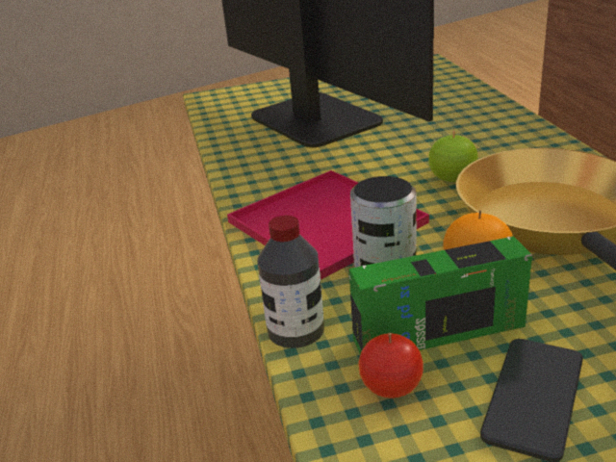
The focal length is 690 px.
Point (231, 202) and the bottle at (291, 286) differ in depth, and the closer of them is the bottle at (291, 286).
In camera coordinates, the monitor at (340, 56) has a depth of 113.0 cm.
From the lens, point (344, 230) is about 91.0 cm away.
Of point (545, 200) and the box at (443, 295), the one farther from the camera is point (545, 200).
